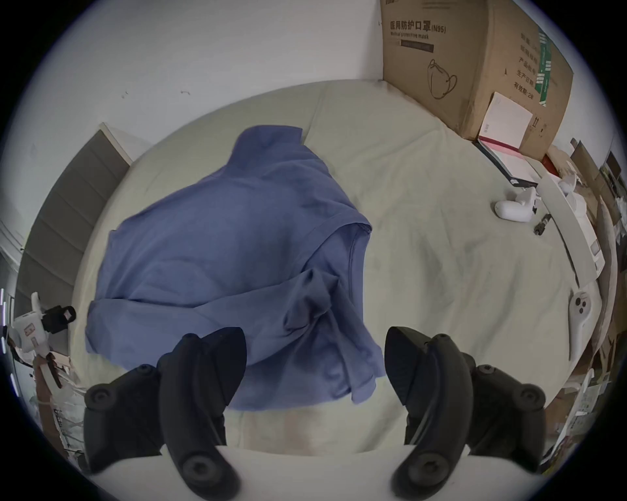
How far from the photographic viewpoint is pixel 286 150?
296mm

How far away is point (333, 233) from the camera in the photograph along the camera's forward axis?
0.20 m

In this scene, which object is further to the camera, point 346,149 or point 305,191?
point 346,149

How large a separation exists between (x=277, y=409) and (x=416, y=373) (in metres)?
0.14

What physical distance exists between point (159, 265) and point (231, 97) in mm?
830

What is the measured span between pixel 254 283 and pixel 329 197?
138mm

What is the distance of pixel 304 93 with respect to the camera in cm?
50.7

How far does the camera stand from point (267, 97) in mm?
548

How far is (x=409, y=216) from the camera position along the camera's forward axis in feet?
0.71

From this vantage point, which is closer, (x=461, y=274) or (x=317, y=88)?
(x=461, y=274)

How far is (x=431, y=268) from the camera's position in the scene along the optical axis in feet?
0.60

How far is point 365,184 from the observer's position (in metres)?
0.25

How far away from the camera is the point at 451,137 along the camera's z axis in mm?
298

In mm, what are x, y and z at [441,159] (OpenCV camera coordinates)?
(236, -169, 261)

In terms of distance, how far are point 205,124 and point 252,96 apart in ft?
0.83

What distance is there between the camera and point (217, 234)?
0.25m

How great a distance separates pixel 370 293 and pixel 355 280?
20 mm

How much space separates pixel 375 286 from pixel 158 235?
38.3cm

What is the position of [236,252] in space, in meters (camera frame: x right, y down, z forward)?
(-0.099, 0.002, 0.226)

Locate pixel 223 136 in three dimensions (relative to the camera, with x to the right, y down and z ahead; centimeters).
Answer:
(-25.5, -32.5, 42.1)

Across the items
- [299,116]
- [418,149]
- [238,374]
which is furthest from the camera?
[299,116]

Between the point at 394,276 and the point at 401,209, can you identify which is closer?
the point at 394,276

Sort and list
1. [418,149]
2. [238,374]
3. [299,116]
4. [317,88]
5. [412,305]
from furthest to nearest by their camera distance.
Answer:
[317,88]
[299,116]
[418,149]
[412,305]
[238,374]
